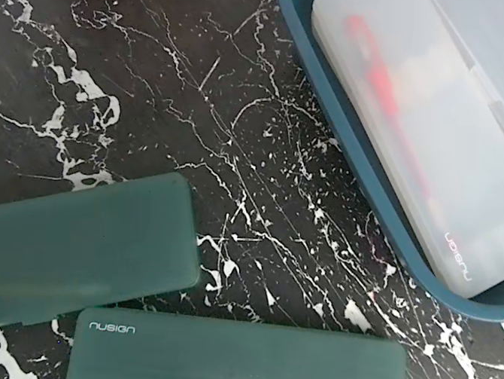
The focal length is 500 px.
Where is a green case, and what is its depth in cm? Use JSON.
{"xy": [27, 261], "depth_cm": 30.4}
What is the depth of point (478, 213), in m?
0.288
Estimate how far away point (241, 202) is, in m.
0.343
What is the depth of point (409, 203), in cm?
29.3
